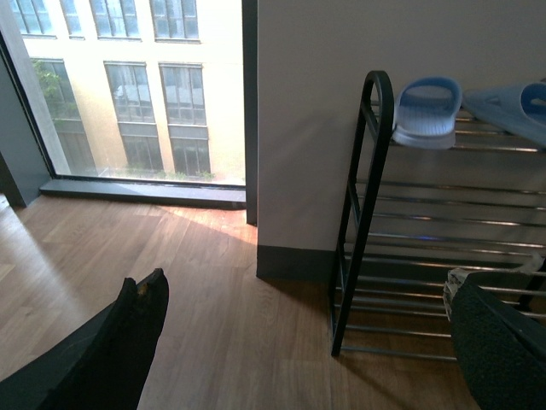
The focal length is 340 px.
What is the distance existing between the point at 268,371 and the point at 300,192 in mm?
348

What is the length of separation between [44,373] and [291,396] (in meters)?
0.623

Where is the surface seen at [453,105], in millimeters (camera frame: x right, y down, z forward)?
(253, -146, 472)

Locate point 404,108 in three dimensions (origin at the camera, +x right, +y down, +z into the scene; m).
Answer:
(0.190, -0.145, 0.485)

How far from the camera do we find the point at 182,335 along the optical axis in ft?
2.289

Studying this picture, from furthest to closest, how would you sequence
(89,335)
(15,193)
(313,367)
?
1. (15,193)
2. (313,367)
3. (89,335)

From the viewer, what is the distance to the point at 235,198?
113.7cm

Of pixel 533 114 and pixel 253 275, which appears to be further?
pixel 253 275

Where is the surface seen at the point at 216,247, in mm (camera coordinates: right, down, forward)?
(-153, 102, 928)

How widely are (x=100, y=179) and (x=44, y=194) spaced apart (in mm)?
189

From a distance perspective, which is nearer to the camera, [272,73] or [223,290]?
[272,73]

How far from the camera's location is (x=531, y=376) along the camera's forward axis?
0.068 meters

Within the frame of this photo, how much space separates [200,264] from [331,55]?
58.8cm

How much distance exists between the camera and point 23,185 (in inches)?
46.10

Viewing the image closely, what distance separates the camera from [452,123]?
0.444m

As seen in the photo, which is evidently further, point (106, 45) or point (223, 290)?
point (106, 45)

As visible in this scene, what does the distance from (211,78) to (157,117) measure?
0.240 metres

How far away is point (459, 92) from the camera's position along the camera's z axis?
1.547 ft

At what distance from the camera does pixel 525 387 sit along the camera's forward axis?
0.225 ft

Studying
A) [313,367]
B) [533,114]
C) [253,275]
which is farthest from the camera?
[253,275]

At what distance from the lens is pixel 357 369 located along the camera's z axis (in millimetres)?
644

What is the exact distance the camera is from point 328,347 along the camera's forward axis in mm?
677

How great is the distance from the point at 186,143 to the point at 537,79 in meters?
0.960
